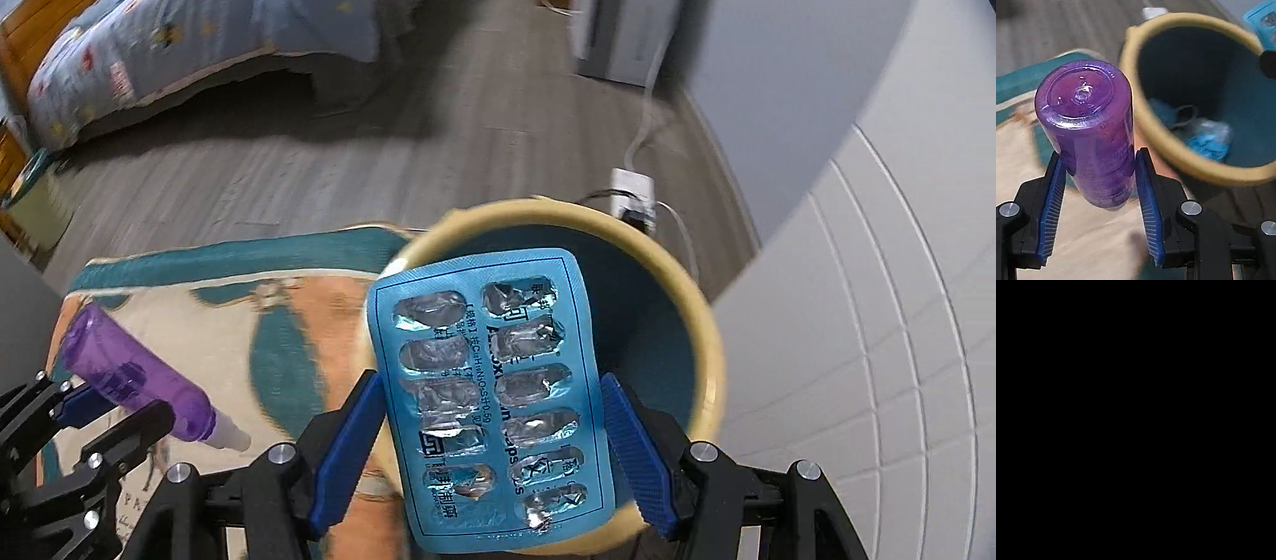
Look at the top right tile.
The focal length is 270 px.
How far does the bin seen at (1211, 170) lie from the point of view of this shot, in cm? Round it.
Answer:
24 cm
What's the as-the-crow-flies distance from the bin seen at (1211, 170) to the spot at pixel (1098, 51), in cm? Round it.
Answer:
51 cm
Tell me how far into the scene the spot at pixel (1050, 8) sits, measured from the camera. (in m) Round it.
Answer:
0.71 m
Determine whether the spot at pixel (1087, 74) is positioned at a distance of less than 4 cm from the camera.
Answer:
no
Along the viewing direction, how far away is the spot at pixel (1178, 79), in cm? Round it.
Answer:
44 cm
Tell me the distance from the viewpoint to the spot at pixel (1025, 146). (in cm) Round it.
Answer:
24 cm
